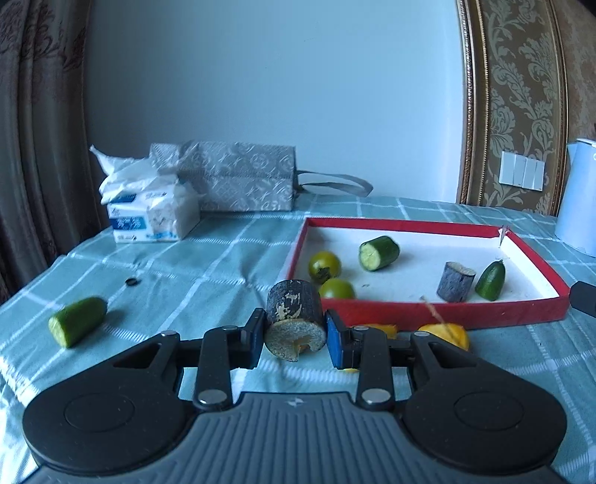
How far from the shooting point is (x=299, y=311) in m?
0.13

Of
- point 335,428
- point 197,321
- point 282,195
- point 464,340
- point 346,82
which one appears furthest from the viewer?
point 346,82

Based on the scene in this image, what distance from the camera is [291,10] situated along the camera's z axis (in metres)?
0.57

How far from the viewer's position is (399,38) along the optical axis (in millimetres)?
556

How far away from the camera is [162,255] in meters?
0.35

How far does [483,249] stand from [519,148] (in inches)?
18.85

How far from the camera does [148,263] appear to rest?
1.088ft

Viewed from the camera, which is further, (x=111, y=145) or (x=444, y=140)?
(x=111, y=145)

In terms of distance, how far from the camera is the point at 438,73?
577 mm

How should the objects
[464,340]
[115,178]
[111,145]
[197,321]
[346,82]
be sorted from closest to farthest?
[464,340], [197,321], [115,178], [346,82], [111,145]

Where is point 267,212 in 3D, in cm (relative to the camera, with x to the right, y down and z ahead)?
(-4.9, -6.5, 49.4)

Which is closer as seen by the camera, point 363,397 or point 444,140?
point 363,397

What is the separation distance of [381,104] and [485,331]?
0.64 metres

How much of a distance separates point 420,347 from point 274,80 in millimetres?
773

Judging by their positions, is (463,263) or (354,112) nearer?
(463,263)

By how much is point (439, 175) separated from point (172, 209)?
69.0cm

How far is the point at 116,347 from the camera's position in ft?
0.65

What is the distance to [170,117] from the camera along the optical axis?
2.442ft

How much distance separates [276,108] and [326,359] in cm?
69.0

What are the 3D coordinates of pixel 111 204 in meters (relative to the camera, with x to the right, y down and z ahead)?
(-0.293, -0.070, 0.371)

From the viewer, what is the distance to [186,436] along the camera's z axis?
0.151 feet

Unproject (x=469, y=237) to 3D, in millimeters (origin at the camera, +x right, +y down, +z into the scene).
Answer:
(261, -16, 358)

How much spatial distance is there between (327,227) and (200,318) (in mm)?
217
